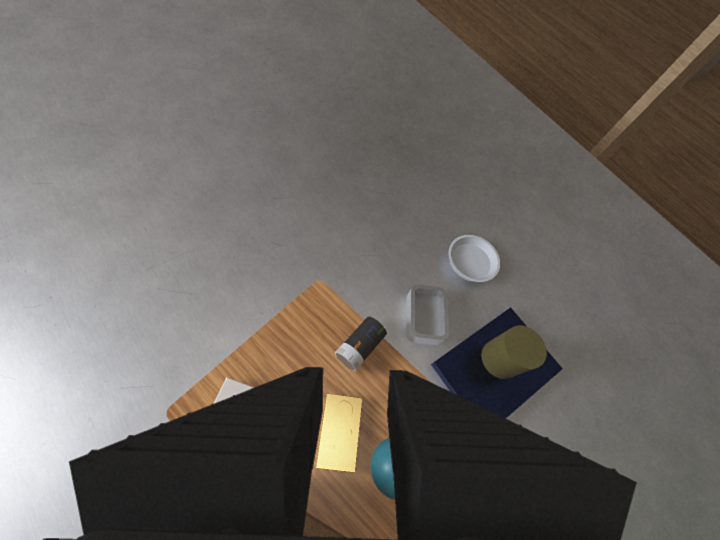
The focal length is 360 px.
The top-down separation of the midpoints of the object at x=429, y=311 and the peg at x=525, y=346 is 10.7 cm.
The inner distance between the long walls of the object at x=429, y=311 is 3.9 cm.
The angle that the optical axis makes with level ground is 62°.
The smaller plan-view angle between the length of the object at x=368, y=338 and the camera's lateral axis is 50°.
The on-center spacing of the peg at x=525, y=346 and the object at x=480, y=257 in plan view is 14.8 cm.
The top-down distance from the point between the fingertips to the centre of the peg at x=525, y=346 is 24.4 cm.
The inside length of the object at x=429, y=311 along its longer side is 6.3 cm.
